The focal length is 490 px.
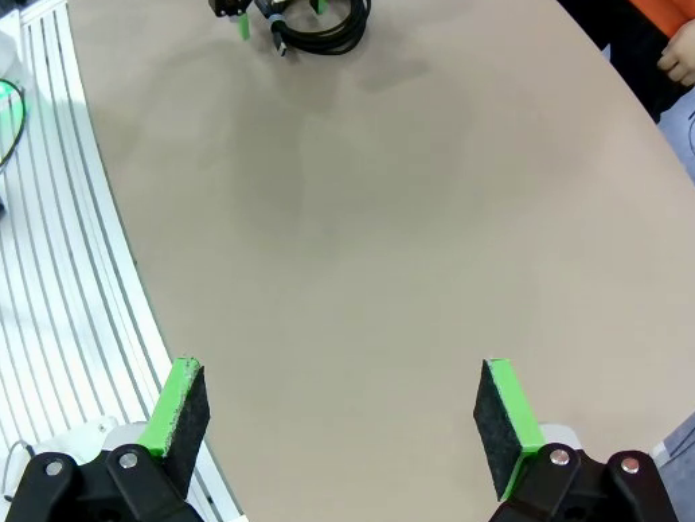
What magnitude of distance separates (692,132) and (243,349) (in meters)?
1.801

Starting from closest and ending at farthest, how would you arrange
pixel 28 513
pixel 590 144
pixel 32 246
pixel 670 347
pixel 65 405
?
pixel 28 513 → pixel 670 347 → pixel 590 144 → pixel 65 405 → pixel 32 246

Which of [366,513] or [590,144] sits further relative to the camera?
[590,144]

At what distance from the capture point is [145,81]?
512mm

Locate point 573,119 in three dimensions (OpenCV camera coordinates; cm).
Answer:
(25.5, -15.7, 49.4)

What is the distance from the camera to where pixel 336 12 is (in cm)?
53.4

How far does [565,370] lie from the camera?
0.425 m

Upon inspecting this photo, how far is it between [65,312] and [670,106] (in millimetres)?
1138

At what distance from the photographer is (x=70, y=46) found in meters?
0.711

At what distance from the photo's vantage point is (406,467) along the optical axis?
1.330 ft

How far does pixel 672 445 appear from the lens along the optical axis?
1.195 meters

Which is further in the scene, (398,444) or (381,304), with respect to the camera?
(381,304)

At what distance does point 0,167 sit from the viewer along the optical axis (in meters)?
0.655

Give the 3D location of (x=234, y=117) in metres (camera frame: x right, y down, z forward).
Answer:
(-0.120, -0.152, 0.496)

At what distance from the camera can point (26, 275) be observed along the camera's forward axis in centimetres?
60.5

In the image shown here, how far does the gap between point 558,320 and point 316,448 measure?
0.254 meters

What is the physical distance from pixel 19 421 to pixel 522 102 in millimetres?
766

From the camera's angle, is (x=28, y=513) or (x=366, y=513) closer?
(x=28, y=513)

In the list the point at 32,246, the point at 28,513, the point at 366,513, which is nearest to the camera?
the point at 28,513

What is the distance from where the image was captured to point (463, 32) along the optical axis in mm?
525

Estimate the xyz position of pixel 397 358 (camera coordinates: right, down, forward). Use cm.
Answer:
(4.5, 8.7, 43.1)

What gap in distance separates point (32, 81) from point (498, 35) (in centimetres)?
75.7

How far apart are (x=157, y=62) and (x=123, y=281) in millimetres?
285
